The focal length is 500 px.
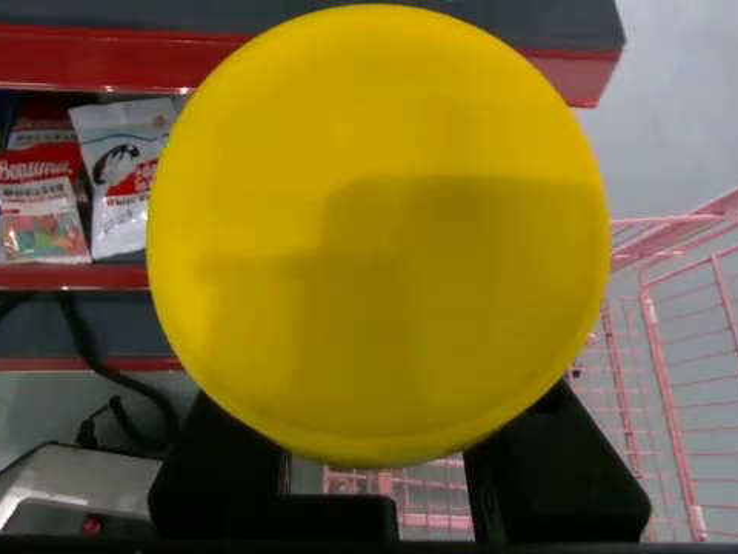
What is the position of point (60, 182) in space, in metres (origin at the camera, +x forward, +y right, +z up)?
(0.670, -0.424, 0.130)

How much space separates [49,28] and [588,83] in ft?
1.240

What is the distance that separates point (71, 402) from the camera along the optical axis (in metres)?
1.050

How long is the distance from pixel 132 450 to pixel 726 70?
2.044m

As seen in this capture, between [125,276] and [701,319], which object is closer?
[125,276]

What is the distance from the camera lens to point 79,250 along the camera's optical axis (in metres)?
0.681

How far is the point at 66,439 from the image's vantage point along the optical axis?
1.034 metres

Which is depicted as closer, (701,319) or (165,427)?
(165,427)

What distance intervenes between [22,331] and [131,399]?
0.269 m

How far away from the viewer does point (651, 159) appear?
60.40 inches

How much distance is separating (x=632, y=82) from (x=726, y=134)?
1.016 feet

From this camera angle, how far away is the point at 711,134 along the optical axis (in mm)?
1604

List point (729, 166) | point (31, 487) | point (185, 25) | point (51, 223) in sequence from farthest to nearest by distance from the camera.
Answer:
point (729, 166) → point (31, 487) → point (51, 223) → point (185, 25)

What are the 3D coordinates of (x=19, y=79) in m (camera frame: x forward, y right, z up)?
(0.327, -0.237, 0.135)

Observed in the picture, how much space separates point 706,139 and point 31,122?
1.748 meters

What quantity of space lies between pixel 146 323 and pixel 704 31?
1951 mm

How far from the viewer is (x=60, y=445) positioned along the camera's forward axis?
2.884 ft

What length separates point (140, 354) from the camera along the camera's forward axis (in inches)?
41.54

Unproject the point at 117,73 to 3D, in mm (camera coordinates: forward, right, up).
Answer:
(334, -171, 139)

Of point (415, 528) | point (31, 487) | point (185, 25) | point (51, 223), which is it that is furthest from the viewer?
point (415, 528)

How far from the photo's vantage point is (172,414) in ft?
3.534

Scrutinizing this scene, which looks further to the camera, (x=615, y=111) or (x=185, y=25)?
(x=615, y=111)

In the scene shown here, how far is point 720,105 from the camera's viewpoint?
1.654m
